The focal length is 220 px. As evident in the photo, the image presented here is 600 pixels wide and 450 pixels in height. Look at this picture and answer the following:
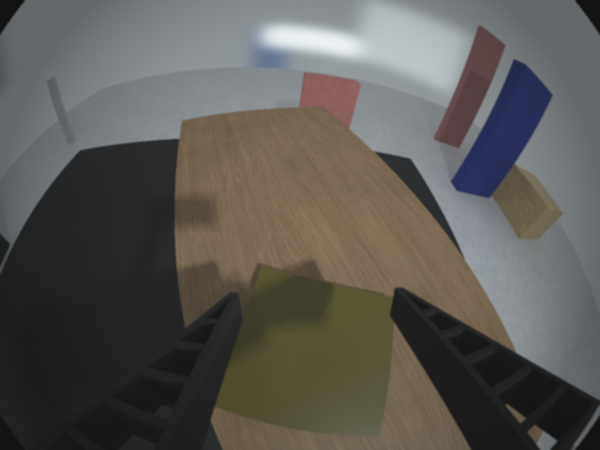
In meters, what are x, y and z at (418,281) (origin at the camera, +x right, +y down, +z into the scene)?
(0.100, 0.048, 0.164)

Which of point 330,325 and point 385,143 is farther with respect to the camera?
point 385,143

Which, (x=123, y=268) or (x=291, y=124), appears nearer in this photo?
(x=123, y=268)

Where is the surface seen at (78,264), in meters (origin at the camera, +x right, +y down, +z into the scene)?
(-0.205, 0.037, 0.128)

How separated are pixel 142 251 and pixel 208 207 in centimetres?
7.2

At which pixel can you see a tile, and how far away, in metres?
[311,356], 0.115 metres

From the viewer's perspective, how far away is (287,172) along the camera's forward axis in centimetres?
23.1

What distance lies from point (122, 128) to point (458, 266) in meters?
2.67

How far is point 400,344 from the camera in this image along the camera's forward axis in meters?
0.13

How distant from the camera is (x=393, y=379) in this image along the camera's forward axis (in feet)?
0.37

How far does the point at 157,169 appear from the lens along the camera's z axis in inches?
8.55

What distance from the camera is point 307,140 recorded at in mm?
283

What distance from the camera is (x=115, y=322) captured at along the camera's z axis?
0.11 m

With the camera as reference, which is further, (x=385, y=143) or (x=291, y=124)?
(x=385, y=143)

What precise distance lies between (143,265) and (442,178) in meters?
2.05

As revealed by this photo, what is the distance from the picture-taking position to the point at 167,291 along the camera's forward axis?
0.14 meters

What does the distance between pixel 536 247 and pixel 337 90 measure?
2396 millimetres

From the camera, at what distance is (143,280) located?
0.14 metres
